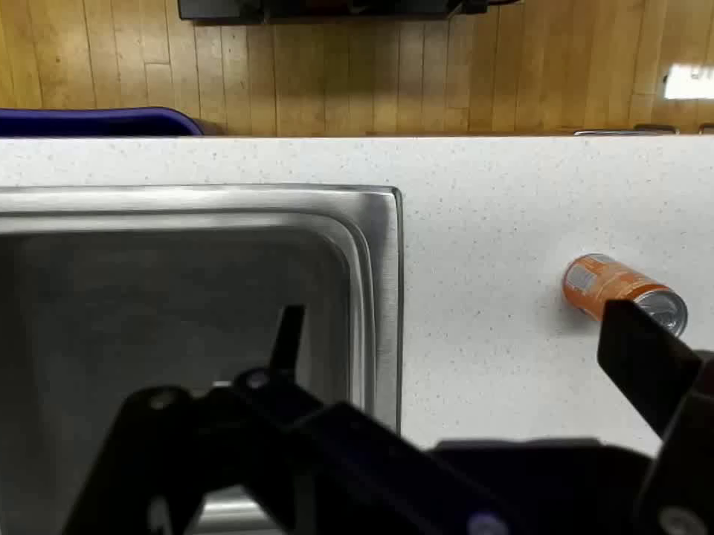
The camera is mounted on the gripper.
Compare the depth of the point at (404,111) and the point at (706,307); which is closer to the camera? Should be the point at (706,307).
how much further is the point at (75,82) than the point at (599,166) from the cam
Give it in millimetres. It's 743 mm farther away.
How far into the scene is the point at (405,398), counting from the camera in millimetres? It's roughly 548 mm from the lens.
